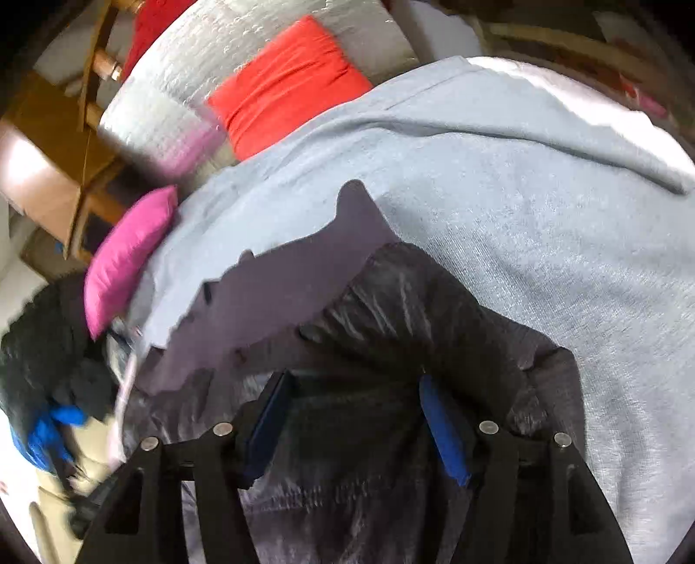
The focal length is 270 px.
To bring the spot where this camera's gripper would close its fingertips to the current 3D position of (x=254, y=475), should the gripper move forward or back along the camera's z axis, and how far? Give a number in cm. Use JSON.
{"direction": "back", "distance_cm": 6.5}

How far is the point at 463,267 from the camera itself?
0.15m

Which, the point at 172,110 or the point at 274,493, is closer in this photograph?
the point at 274,493

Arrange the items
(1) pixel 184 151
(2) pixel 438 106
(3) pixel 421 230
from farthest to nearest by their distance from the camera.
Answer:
(1) pixel 184 151
(2) pixel 438 106
(3) pixel 421 230

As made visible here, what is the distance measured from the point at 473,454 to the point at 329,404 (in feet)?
0.23

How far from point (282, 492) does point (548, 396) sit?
12.6 cm

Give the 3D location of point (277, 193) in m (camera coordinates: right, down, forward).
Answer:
(-0.105, -0.158, 0.345)

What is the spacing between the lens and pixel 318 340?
0.13 metres

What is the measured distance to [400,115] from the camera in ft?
0.78

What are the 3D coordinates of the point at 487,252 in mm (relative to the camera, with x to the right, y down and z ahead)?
(82, -32, 144)

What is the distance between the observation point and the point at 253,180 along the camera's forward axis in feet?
1.47

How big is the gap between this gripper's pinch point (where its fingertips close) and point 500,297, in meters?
0.09

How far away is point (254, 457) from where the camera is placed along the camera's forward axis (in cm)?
6.7

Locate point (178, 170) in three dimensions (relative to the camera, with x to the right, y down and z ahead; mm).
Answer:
(-665, -516, 771)

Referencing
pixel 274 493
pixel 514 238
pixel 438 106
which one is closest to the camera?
pixel 274 493

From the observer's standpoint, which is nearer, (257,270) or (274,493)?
(274,493)

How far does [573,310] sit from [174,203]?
2.567ft

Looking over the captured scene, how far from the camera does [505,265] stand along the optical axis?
0.14 metres

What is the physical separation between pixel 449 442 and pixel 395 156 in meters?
0.25

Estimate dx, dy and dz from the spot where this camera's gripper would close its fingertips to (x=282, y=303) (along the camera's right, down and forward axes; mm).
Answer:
(-45, -37, 36)

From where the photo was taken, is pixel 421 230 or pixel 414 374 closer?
pixel 414 374

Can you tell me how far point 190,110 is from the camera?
587mm

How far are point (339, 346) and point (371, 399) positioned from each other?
0.03 meters

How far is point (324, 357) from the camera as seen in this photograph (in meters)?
0.13

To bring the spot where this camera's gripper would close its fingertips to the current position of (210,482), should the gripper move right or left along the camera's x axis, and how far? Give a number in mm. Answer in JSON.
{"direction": "left", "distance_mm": 37}

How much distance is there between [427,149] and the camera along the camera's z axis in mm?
211

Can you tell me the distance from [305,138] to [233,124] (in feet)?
1.32
